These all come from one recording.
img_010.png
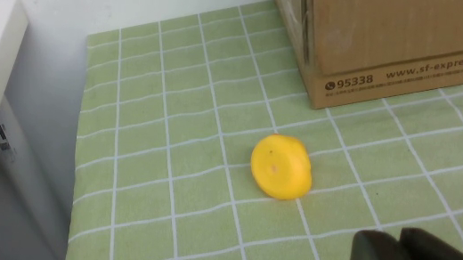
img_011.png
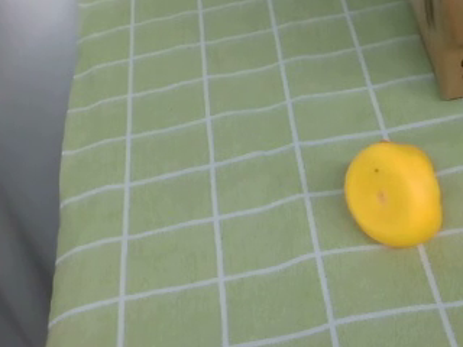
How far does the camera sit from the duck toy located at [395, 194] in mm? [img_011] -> Approximately 411 mm
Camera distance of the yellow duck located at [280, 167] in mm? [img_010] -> Approximately 409 mm
